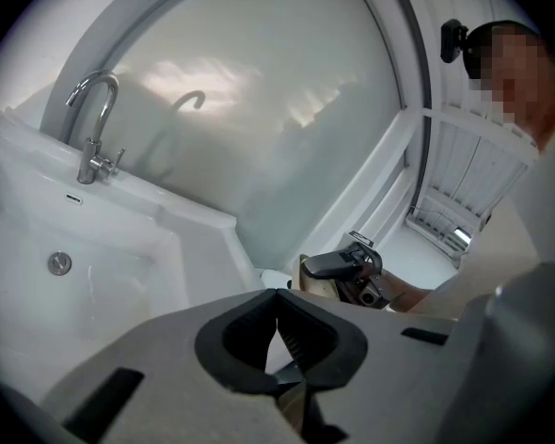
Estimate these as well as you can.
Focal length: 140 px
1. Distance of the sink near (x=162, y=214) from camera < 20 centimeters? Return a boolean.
False
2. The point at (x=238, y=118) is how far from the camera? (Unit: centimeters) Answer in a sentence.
The range from the camera to the point at (x=238, y=118) is 47.2 centimeters.
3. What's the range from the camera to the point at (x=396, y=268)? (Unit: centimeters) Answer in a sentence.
The distance between the lens and the point at (x=396, y=268) is 289.5 centimeters.
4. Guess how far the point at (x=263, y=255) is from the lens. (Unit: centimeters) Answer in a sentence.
The point at (x=263, y=255) lies at roughly 104.3 centimeters from the camera.
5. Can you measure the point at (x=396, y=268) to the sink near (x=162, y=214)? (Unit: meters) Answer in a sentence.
A straight line from the point at (x=396, y=268) to the sink near (x=162, y=214) would be 4.375 meters long.
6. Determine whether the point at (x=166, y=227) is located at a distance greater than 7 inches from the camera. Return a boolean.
True
